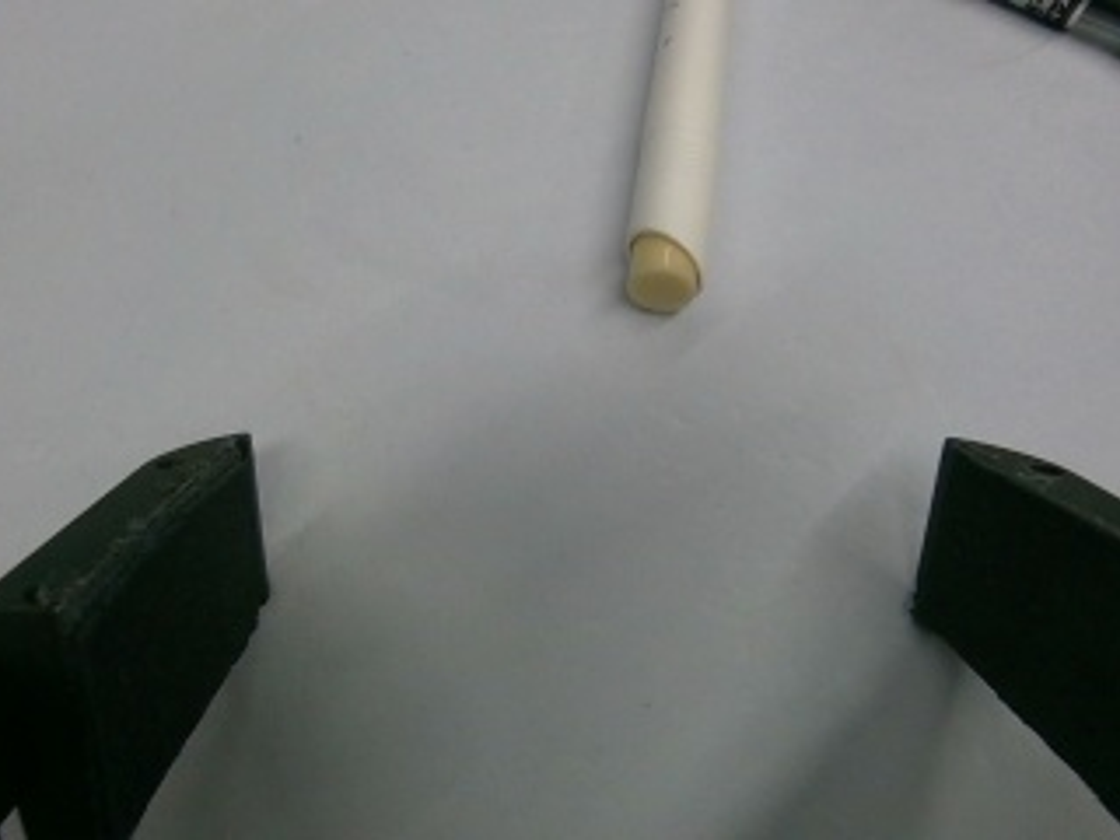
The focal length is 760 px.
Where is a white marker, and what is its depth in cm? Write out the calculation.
Location: (680, 113)
Endpoints: (641, 150), (714, 159)
Apparent size = sqrt((714 - 641)**2 + (159 - 150)**2) = 74 px
Real size ~ 1.2 cm
Depth = focal length * real size / apparent size = 760 * 1.2 / 74 = 12.3 cm
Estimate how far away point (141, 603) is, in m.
0.06
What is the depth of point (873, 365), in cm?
11.9
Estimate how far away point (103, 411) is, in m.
0.11
